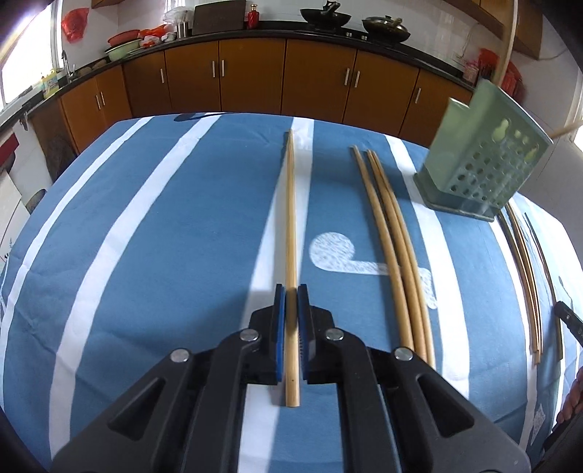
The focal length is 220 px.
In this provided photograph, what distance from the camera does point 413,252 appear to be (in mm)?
152

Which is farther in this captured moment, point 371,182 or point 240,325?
point 371,182

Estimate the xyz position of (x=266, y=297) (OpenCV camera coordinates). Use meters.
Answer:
(-0.014, 0.035, 0.127)

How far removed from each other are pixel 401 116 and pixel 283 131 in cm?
123.6

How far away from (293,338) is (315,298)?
0.028m

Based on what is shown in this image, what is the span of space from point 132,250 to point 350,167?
0.212m

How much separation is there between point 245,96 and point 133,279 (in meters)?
1.324

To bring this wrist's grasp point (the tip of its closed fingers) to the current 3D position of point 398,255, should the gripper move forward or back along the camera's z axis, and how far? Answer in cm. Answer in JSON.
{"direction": "forward", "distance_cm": 2.1}

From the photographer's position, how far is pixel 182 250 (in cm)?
14.1

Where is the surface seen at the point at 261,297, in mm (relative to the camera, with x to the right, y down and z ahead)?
(-17, 35, 127)

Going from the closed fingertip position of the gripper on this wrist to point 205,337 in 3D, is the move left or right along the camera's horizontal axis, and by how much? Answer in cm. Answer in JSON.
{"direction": "left", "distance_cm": 4.7}

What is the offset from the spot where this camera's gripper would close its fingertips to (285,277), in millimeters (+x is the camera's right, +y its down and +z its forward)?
(-3, -10, 6)

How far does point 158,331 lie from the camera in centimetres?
10.5

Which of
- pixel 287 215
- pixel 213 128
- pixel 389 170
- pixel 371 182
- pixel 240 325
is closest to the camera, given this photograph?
pixel 240 325

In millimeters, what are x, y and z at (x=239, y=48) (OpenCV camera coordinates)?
(-280, -1022, 864)

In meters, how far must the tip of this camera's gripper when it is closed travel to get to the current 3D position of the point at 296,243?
0.038

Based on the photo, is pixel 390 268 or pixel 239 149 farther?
pixel 239 149

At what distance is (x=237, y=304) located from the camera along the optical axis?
0.402 feet

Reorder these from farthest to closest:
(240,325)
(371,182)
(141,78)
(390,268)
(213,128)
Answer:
(141,78) → (213,128) → (371,182) → (390,268) → (240,325)

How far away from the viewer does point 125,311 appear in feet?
0.354

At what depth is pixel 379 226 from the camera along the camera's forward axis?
0.551 ft

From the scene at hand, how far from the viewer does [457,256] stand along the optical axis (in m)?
0.160

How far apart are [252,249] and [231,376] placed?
9.8 centimetres

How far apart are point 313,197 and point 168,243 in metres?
0.119

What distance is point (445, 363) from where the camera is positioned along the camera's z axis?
0.104 metres

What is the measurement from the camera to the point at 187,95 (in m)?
1.095

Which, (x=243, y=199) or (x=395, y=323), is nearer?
(x=395, y=323)
